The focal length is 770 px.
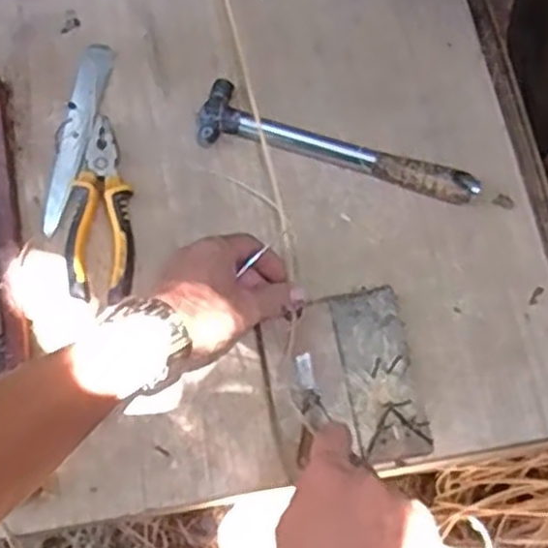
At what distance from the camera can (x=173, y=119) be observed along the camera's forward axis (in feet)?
2.156

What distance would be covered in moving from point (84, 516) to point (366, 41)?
458 millimetres

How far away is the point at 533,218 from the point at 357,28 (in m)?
0.226

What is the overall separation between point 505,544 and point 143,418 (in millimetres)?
786

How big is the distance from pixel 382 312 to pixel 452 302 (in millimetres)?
64

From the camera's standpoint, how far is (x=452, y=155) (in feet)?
2.158

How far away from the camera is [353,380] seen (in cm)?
56.9

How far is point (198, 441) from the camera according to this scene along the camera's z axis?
0.577m

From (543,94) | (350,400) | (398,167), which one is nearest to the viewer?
(350,400)

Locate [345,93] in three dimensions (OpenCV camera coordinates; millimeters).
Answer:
(61, -154, 665)

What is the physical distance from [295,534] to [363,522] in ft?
0.131

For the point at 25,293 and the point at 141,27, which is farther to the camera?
the point at 141,27

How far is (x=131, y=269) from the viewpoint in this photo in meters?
0.610

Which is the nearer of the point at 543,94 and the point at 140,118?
the point at 140,118

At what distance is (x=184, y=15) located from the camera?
687 mm

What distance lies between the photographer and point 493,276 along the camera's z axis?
2.028 feet

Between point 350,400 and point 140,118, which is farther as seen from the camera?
point 140,118

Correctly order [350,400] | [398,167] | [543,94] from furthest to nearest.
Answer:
[543,94] > [398,167] > [350,400]

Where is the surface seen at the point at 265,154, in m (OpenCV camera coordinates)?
(-0.007, -0.098, 0.638)

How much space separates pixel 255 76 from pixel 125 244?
0.183 meters

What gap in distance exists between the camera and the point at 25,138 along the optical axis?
65.2 cm

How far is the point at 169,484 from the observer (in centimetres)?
56.8

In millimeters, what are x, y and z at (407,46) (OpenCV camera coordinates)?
(117, -200, 687)
